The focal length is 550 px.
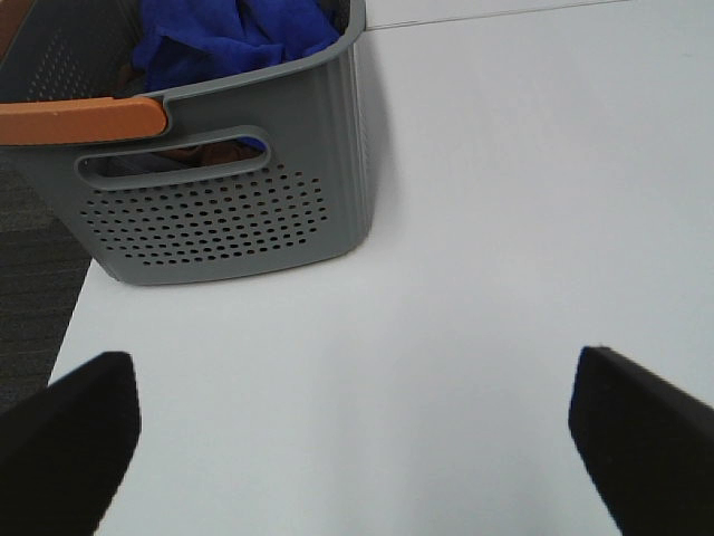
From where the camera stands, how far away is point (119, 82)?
569 mm

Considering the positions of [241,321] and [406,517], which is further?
[241,321]

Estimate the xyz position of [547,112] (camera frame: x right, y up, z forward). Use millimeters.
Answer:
(194, 132, 558)

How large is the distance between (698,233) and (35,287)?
1.50m

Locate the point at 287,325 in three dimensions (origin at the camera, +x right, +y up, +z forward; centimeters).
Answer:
(-5.3, -6.4, 43.0)

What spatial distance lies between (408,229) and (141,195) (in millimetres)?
220

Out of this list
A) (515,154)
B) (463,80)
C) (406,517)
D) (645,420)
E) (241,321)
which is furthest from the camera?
(463,80)

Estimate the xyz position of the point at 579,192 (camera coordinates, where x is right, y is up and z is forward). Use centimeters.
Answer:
(19.6, 4.5, 48.4)

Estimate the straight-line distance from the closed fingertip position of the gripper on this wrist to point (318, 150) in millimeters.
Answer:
262

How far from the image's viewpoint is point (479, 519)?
1.077ft

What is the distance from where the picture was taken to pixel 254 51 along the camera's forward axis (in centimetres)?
49.8

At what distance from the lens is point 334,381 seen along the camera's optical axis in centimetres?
39.5

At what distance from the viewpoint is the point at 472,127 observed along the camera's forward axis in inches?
21.88

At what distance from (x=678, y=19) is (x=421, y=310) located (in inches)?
19.37

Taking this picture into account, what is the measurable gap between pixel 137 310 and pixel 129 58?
30.6 centimetres

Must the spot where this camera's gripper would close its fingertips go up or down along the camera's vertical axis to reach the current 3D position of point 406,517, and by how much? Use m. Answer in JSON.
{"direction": "down", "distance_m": 0.133}

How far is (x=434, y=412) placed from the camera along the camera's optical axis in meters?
0.37

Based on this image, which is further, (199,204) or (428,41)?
(428,41)

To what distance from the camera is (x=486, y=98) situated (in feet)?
1.91

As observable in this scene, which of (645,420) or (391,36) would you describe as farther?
(391,36)

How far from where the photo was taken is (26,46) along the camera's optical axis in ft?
1.44

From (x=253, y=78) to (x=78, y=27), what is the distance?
0.32 metres

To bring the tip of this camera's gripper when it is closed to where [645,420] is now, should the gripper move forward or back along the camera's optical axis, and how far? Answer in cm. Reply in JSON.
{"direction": "back", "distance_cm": 2.5}

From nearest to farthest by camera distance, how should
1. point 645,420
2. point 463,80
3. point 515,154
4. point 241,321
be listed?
1. point 645,420
2. point 241,321
3. point 515,154
4. point 463,80

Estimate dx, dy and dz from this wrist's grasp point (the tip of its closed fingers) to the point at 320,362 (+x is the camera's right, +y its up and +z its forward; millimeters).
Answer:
(-25, -56, 285)

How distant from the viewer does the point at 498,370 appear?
387 mm

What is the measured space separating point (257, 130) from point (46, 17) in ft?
0.89
